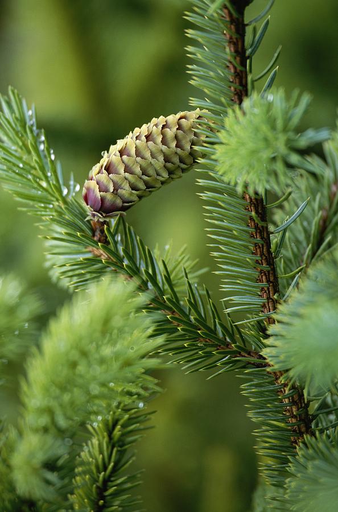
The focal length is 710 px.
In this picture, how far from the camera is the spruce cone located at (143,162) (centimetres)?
That's 25.4 cm.
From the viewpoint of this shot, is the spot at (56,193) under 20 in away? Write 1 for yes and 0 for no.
1
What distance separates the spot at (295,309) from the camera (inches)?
Looks like 8.2 in.
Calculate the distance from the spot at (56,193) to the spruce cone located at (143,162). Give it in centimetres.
Around 4.1 cm, point to point.
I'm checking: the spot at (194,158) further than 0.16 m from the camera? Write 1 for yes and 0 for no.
1
